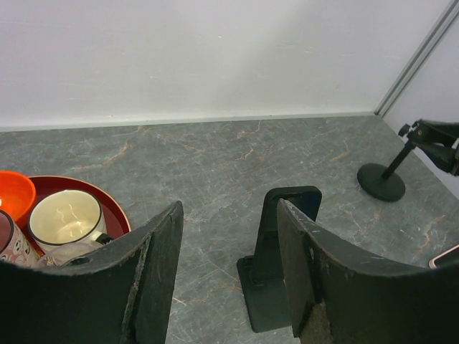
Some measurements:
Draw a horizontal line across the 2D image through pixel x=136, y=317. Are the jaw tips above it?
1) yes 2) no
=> 1)
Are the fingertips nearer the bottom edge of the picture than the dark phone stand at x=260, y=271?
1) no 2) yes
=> 1)
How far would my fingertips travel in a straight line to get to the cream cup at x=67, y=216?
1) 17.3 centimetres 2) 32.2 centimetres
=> 2)
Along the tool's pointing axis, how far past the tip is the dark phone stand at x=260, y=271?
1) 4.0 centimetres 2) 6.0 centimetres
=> 2)
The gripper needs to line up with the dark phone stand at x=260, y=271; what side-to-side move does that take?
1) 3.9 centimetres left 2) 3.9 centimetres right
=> 2)
